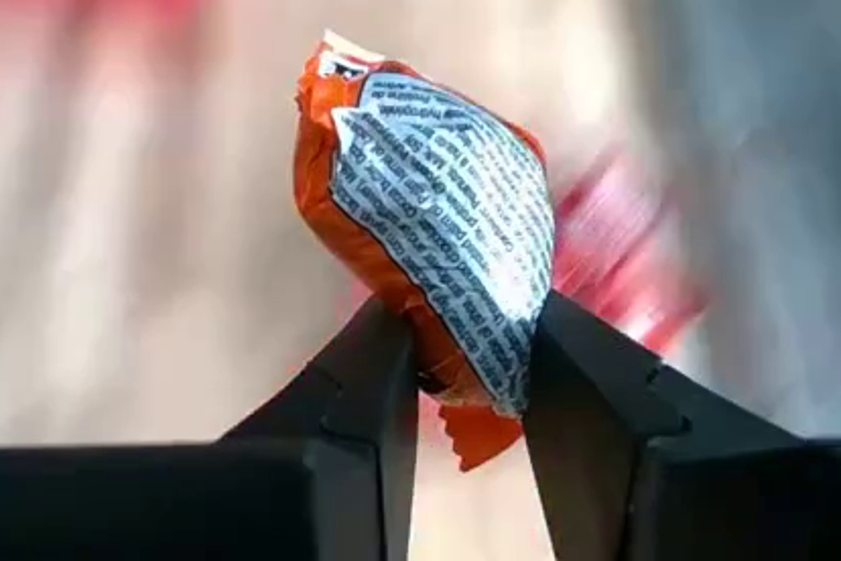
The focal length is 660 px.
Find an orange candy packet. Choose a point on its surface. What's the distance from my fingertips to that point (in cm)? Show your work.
Where the fingertips would meet: pixel (477, 307), depth ≈ 10.9 cm
Orange candy packet: pixel (415, 167), depth ≈ 8.6 cm
Ahead = object depth − fingertip depth = 8.6 − 10.9 = -2.3 cm
Right of the fingertips ≈ -1.0 cm
Down from the fingertips ≈ -2.2 cm
Total distance = √(ahead² + right² + down²) = √((-2.3)² + (-1.0)² + (-2.2)²) = 3.3 cm
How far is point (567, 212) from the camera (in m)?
0.457
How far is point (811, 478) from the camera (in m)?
0.038
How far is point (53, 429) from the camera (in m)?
0.301
